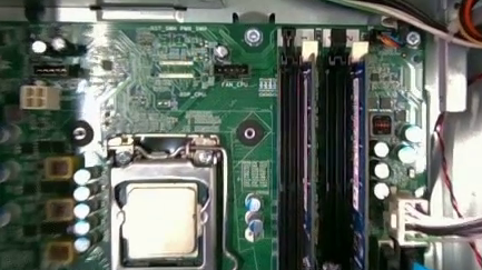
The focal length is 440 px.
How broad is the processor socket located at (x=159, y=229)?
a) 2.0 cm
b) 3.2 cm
b)
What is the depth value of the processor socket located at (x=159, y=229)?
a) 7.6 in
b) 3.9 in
a)
